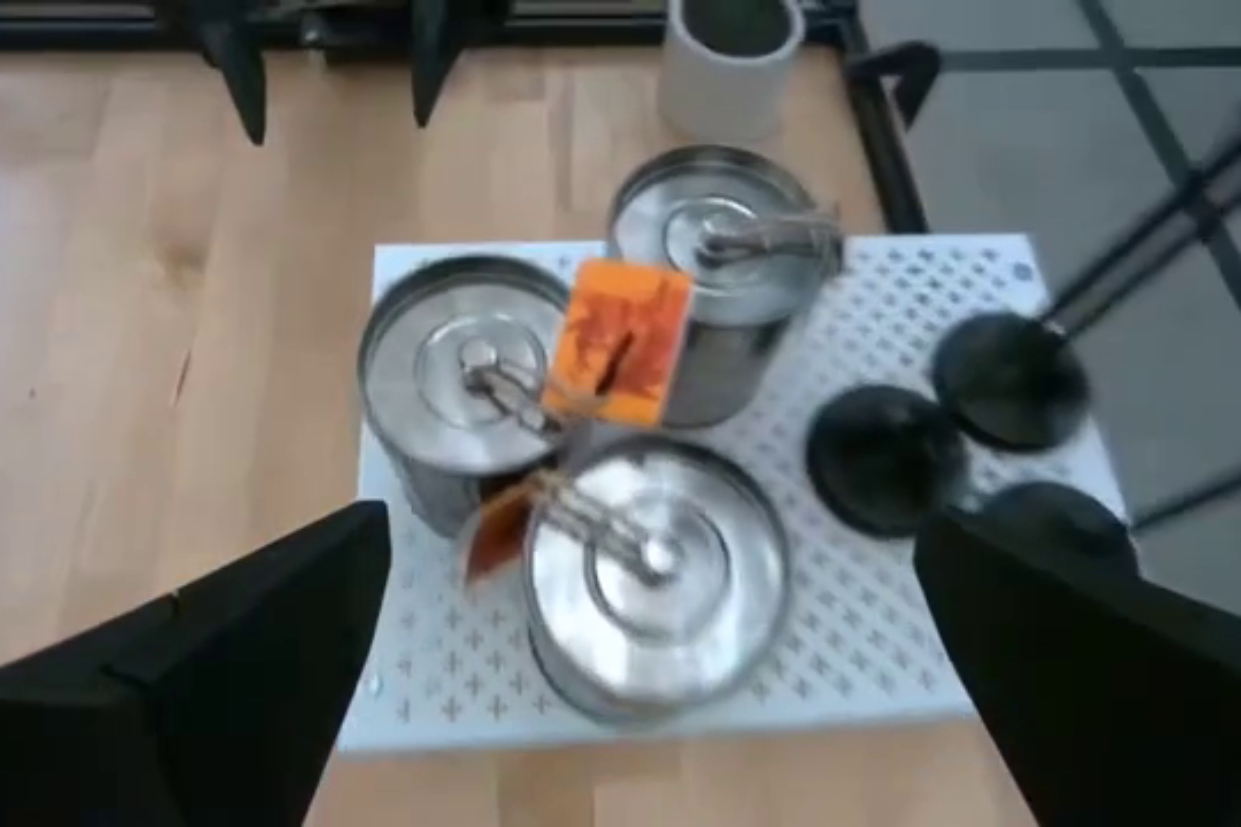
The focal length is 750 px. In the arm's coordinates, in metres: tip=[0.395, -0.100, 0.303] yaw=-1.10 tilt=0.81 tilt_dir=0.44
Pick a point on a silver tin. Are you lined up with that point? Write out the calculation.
Silver tin: pixel (653, 632)
Going straight down, the gripper lands at: (618, 644)
Offset right in the image ~ 0.010 m
Offset up in the image ~ 0.004 m
Image right, in the arm's axes = (cos(yaw), sin(yaw)) = (cos(-1.10), sin(-1.10)) = (0.454, -0.891)
Image up, in the arm's axes = (-sin(yaw), cos(yaw)) = (0.891, 0.454)
Move = offset right * image right + offset up * image up = 0.010 * (0.454, -0.891) + 0.004 * (0.891, 0.454) = (0.008, -0.007) m
New position = tip + move = (0.395, -0.100) + (0.008, -0.007) = (0.403, -0.107) m
Length of the move = sqrt(0.008**2 + (-0.007)**2) = 0.011 m
Lined up (within 0.02 m)? 0.011 < 0.02, so yes
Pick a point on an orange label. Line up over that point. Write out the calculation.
Orange label: pixel (619, 348)
Going straight down, the gripper lands at: (618, 644)
Offset right in the image ~ 0.001 m
Offset up in the image ~ 0.080 m
Image right, in the arm's axes = (cos(yaw), sin(yaw)) = (cos(-1.10), sin(-1.10)) = (0.454, -0.891)
Image up, in the arm's axes = (-sin(yaw), cos(yaw)) = (0.891, 0.454)
Move = offset right * image right + offset up * image up = 0.001 * (0.454, -0.891) + 0.080 * (0.891, 0.454) = (0.072, 0.035) m
New position = tip + move = (0.395, -0.100) + (0.072, 0.035) = (0.467, -0.065) m
Length of the move = sqrt(0.072**2 + 0.035**2) = 0.080 m
Lined up already (within 0.02 m)? 0.080 >= 0.02, so no
